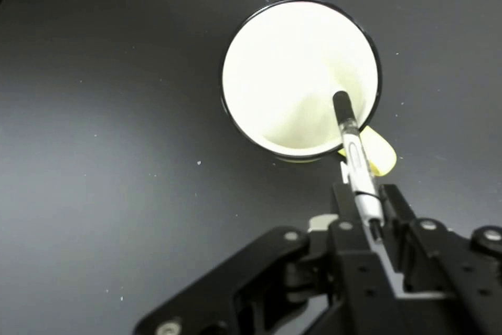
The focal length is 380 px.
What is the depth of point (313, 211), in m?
0.303
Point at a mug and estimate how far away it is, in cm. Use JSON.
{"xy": [301, 52], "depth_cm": 24.1}
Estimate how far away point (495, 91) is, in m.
0.312
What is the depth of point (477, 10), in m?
0.317
